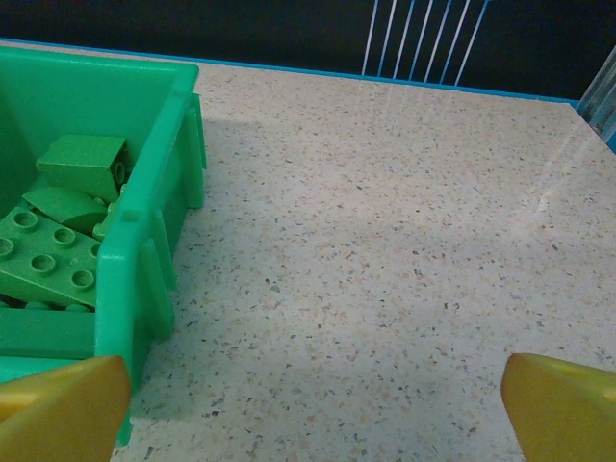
**Question:** Could you figure out which of the green bin near (x=145, y=241) and the spot at pixel (x=569, y=379) is farther away? Reply in plain English.
**Answer:** The green bin near (x=145, y=241) is the farther one.

**Question:** Tell me how far into the scene the spot at pixel (x=105, y=308) sits, measured from the camera. Measure in meters. Roughly is fine. Reply in plain English.
**Answer:** Depth: 0.12 m.

**Question:** Please report the distance between the lens and the spot at pixel (x=468, y=243). Measure in meters. Roughly is fine. Reply in plain English.
**Answer:** It's roughly 0.24 m from the lens.

**Question:** Depth estimate for the spot at pixel (x=415, y=60), please. Measure in meters. Roughly is fine. Reply in plain English.
**Answer:** Somewhere near 0.42 m.

**Question:** Which would the camera see as farther away: the spot at pixel (x=381, y=428) or the spot at pixel (x=181, y=218)? Reply in plain English.
**Answer:** It's the spot at pixel (x=181, y=218).

**Question:** The spot at pixel (x=455, y=305) is less than 0.5 m from camera, true? Reply YES or NO.
**Answer:** YES

